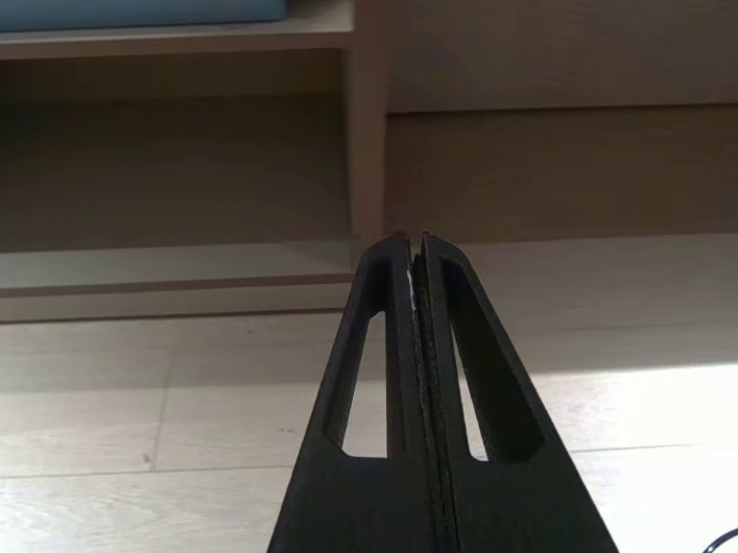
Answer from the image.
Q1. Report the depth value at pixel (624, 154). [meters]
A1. 1.277 meters

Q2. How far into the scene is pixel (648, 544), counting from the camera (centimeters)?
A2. 76.0 centimeters

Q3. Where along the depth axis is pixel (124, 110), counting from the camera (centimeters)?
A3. 123.6 centimeters

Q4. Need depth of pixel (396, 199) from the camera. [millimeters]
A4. 1186 millimeters

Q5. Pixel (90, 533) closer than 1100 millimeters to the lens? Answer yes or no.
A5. yes

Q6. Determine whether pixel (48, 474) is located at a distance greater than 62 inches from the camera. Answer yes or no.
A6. no

